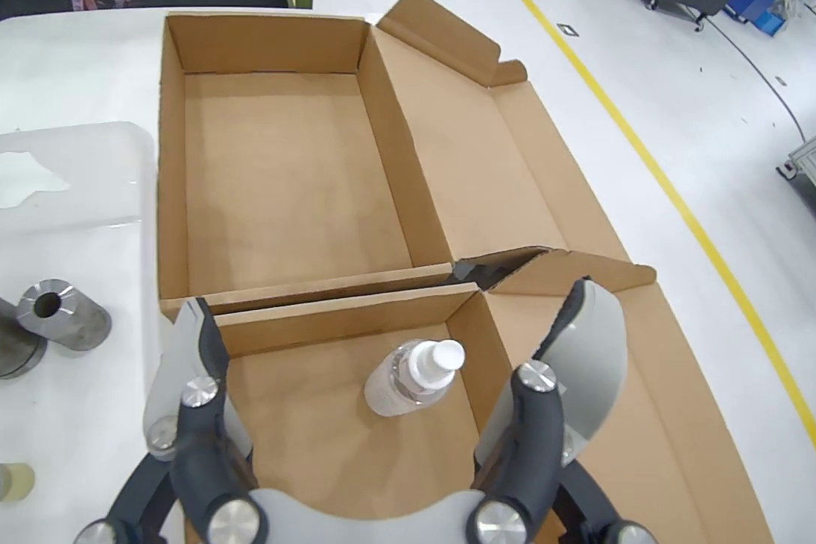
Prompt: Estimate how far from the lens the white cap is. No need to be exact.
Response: Somewhere near 171 mm.

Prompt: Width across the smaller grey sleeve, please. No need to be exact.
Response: Just about 38 mm.

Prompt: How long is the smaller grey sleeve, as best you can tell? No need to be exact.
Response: It's 59 mm long.

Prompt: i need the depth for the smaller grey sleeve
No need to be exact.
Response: It's about 229 mm away.

